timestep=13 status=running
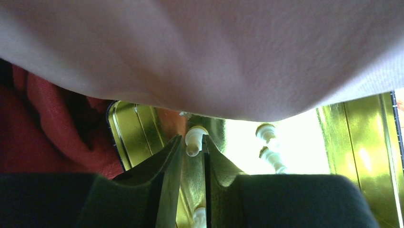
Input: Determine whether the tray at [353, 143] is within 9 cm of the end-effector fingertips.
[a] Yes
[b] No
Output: b
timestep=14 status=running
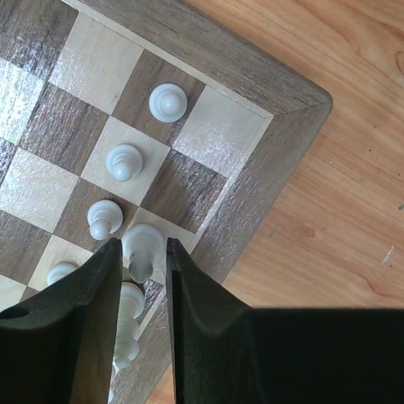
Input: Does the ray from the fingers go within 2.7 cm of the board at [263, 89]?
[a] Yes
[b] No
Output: b
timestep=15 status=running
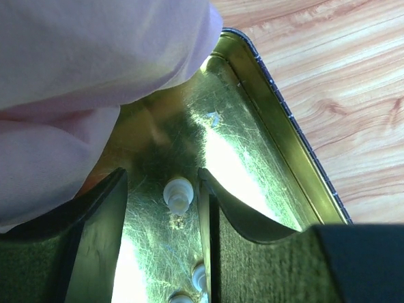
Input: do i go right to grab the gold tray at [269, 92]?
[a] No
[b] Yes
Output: b
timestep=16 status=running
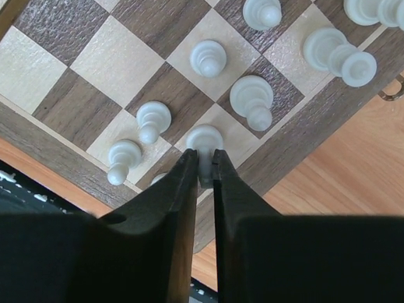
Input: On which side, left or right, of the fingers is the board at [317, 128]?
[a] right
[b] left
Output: a
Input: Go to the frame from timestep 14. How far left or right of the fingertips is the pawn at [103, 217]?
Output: Left 1.8 cm
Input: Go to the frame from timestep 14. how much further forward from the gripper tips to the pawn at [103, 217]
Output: 1.6 cm
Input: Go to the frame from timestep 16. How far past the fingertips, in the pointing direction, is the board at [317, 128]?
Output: 2.0 cm
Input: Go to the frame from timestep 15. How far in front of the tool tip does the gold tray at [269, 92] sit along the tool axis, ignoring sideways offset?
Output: 2.2 cm
